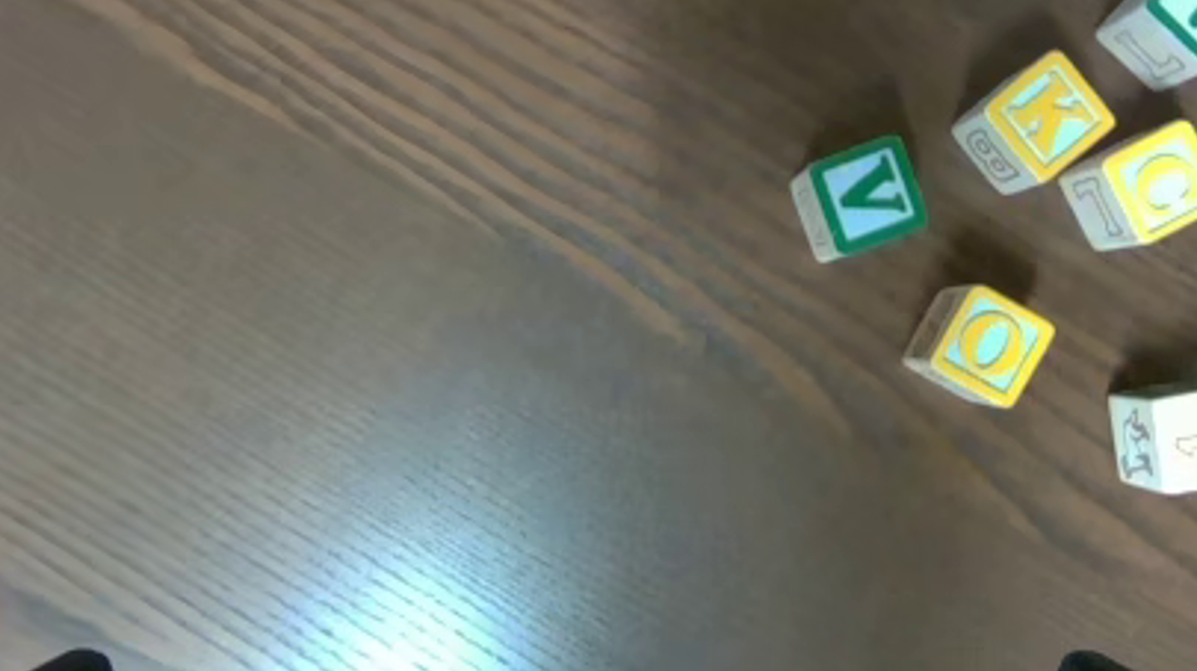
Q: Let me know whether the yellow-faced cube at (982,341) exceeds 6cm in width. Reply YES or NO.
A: NO
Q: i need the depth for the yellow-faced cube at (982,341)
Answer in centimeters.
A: Looks like 29.7cm.
